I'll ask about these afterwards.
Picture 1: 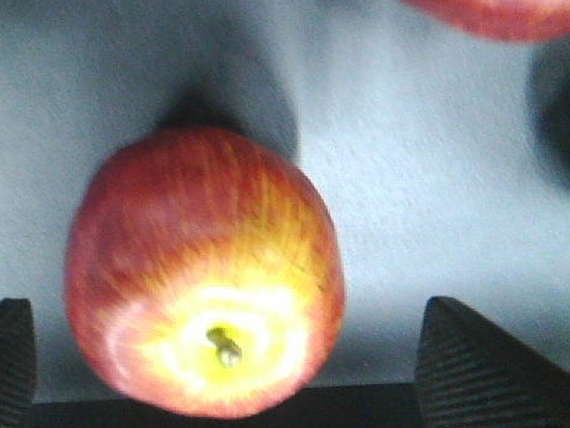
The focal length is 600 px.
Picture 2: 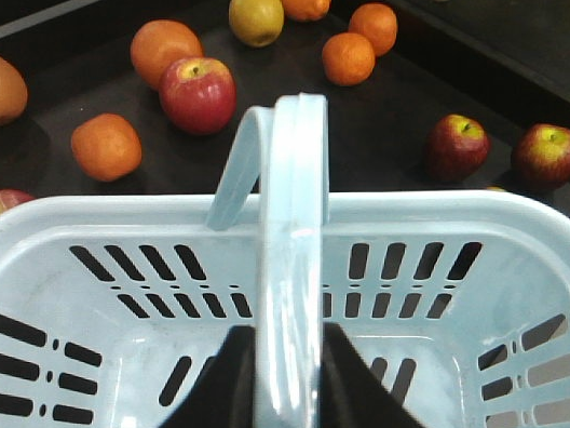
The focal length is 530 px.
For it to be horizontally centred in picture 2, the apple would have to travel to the right.
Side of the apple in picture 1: left.
